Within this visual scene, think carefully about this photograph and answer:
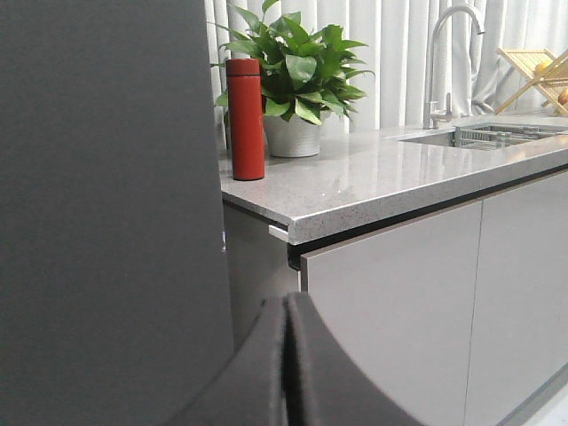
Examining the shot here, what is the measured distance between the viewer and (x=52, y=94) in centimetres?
40.9

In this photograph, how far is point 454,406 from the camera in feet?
3.535

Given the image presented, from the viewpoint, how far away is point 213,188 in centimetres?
52.5

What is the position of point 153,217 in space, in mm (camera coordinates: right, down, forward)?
(-151, 16, 489)

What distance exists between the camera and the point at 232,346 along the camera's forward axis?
0.598 m

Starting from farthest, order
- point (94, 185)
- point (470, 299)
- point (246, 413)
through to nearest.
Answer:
1. point (470, 299)
2. point (94, 185)
3. point (246, 413)

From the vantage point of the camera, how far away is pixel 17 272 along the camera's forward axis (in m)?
0.415

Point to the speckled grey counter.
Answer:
(382,182)

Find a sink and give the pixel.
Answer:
(483, 136)

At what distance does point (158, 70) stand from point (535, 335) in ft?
4.247

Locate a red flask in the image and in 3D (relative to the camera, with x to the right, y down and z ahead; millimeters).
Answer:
(246, 118), at (-83, -172, 875)

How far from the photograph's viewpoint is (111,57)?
43.3cm

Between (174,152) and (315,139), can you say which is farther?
(315,139)

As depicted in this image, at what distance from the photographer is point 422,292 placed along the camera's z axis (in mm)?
899

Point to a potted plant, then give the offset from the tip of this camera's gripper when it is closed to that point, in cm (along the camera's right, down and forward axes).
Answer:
[293,81], offset (1.3, -31.5, 88.6)

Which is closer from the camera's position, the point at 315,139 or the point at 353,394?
the point at 353,394

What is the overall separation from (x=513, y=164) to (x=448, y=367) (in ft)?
1.610

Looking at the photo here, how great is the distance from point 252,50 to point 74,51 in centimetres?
70.1

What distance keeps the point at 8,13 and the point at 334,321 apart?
62.9cm

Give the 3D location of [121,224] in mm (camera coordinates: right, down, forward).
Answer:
(-179, 23, 469)

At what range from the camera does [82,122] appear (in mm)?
429
